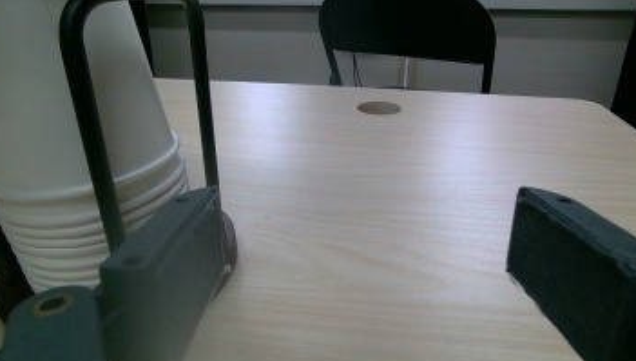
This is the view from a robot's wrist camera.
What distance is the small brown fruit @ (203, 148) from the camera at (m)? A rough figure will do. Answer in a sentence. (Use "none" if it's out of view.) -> none
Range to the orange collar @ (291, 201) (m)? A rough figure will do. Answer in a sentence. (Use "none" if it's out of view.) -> none
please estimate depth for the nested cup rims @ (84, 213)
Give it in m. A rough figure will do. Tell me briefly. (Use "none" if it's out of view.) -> 0.15 meters, roughly.
